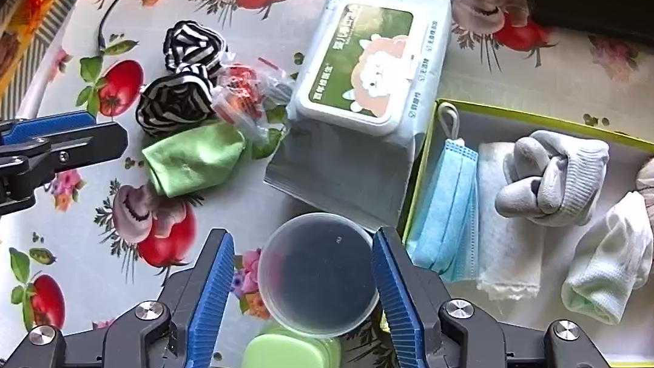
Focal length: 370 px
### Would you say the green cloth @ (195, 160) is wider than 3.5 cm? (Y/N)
Y

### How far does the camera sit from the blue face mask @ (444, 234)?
0.204 m

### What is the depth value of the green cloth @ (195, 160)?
0.286 m

